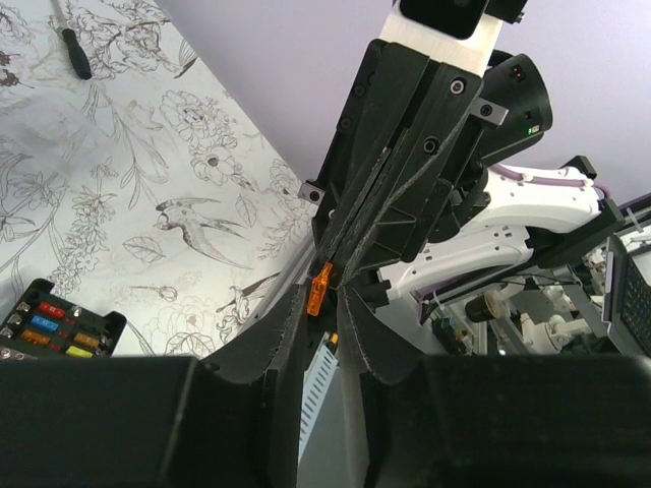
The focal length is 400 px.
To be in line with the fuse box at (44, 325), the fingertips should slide 22.7 centimetres to the left.
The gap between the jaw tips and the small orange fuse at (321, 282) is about 0.6 centimetres.
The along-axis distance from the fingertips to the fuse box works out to 7.6 centimetres.
